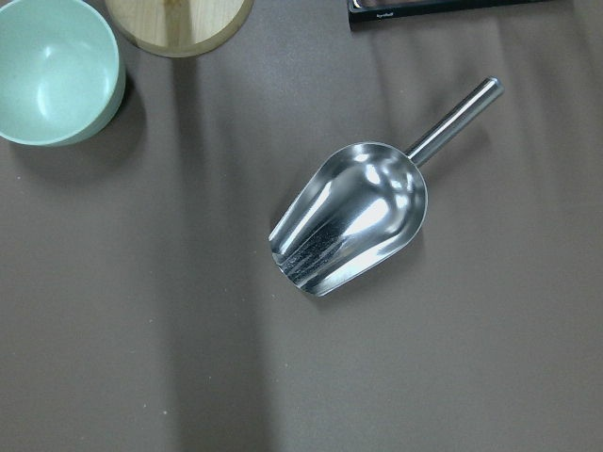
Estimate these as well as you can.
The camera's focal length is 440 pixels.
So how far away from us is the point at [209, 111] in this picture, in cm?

41.5 cm.

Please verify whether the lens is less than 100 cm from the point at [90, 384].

Yes.

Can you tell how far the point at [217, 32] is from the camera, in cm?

41.2 cm.

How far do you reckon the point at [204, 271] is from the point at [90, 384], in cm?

14.6 cm.

